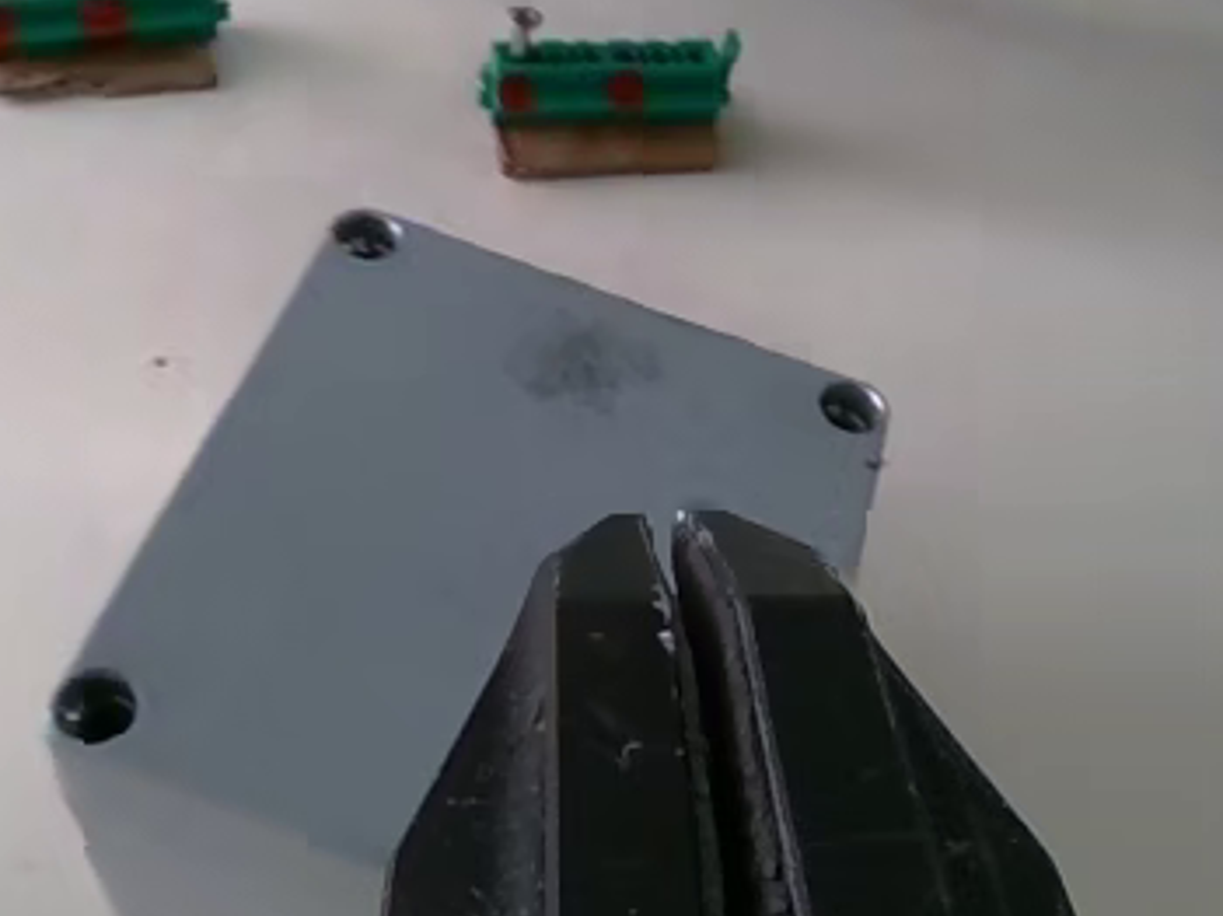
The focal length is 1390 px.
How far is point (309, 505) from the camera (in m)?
0.15
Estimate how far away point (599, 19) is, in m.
0.29
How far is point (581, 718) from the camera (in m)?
0.07
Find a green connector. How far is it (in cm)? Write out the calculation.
Pixel: (543, 85)
Edge pixels: (479, 89), (727, 78)
Apparent size = √((727 - 479)² + (89 - 78)²) = 248 px
Physical size ≈ 4.7 cm
Depth = focal length · physical size / apparent size = 1390 · 4.7 / 248 = 26.3 cm
